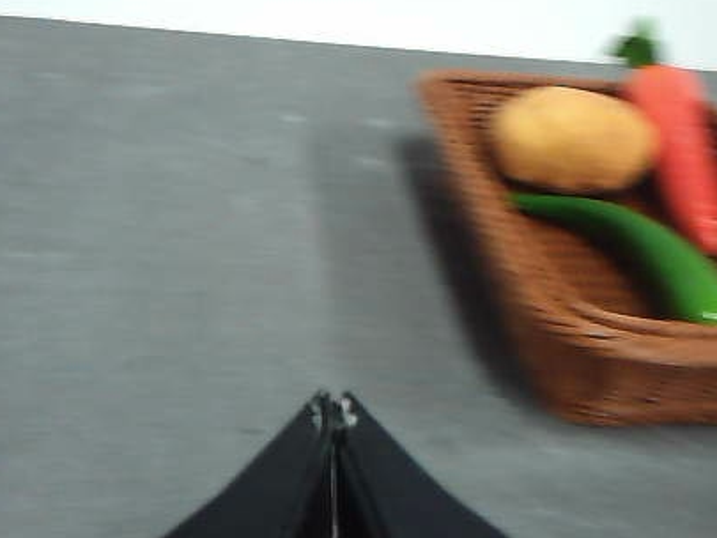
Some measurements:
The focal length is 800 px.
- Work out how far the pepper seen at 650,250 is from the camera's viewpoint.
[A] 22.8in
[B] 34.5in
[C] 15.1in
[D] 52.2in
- C
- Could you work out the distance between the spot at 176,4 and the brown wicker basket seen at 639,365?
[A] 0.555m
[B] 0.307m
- A
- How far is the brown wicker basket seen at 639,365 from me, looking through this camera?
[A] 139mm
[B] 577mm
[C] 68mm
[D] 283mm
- D
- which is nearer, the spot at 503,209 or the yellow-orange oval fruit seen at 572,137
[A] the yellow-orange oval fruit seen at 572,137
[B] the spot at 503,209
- B
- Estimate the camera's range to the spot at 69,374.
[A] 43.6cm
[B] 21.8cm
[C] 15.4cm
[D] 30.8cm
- D
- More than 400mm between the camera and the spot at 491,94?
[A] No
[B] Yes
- B
